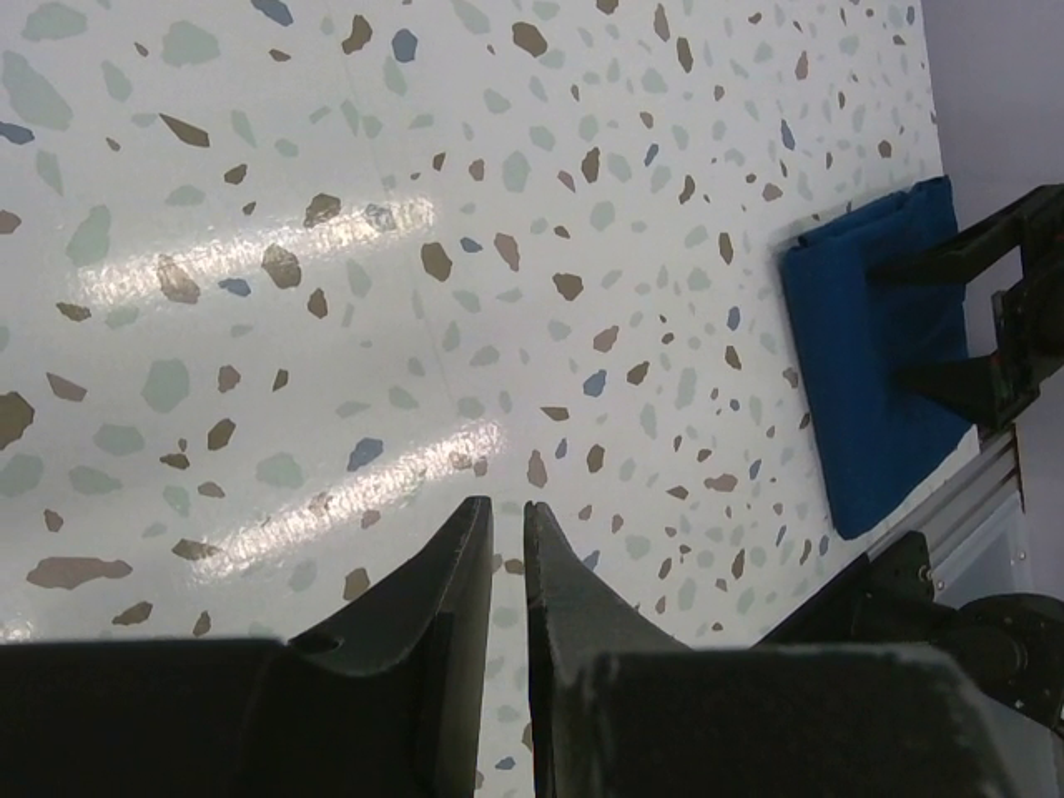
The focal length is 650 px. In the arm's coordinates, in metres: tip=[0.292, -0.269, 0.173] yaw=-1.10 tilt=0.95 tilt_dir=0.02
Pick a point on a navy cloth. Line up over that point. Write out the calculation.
Navy cloth: pixel (885, 436)
Going straight down, the gripper lands at: (329, 452)
Offset right in the picture ~ 0.398 m
Offset up in the picture ~ -0.006 m (measured parallel to the ground, though from here the point appears above the landing spot)
Picture right, in the arm's axes = (cos(yaw), sin(yaw)) = (cos(-1.10), sin(-1.10)) = (0.454, -0.891)
Picture up, in the arm's axes = (-sin(yaw), cos(yaw)) = (0.891, 0.454)
Move = offset right * picture right + offset up * picture up = 0.398 * (0.454, -0.891) + (-0.006) * (0.891, 0.454) = (0.175, -0.357) m
New position = tip + move = (0.292, -0.269) + (0.175, -0.357) = (0.467, -0.626) m
Distance to move = sqrt(0.175**2 + (-0.357)**2) = 0.398 m
Already lined up (within 0.02 m)? 0.398 >= 0.02, so no
